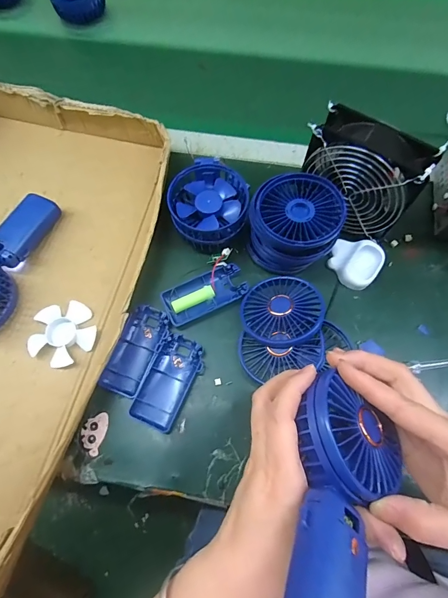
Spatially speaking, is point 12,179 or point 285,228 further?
point 12,179

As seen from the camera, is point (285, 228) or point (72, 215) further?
point (72, 215)

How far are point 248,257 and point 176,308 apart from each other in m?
0.109

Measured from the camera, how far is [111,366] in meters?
0.361

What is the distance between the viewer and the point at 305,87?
51.6cm

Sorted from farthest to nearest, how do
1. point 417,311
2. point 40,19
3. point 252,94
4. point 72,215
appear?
point 40,19
point 252,94
point 72,215
point 417,311

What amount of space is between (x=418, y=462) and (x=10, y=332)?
40.9 centimetres

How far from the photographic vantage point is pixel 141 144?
46.2cm

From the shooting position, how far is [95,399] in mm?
357

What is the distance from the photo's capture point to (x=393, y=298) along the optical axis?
39.8cm

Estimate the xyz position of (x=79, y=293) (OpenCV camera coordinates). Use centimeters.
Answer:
(-16.5, -0.7, 39.5)

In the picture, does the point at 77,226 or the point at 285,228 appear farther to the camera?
the point at 77,226

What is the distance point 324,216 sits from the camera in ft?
1.131

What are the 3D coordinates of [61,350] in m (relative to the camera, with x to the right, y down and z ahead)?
(-0.171, 0.055, 0.364)

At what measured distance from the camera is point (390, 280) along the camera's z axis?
40.4 cm

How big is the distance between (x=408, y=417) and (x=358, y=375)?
38 mm

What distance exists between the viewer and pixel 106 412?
0.354 m

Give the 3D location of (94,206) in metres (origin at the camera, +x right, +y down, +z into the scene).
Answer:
(-0.166, -0.118, 0.440)

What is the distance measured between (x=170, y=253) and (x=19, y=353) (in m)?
0.202

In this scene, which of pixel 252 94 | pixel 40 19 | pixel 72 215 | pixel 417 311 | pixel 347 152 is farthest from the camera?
pixel 40 19

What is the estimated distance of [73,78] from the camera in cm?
56.8

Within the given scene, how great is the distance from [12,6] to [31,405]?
697 mm
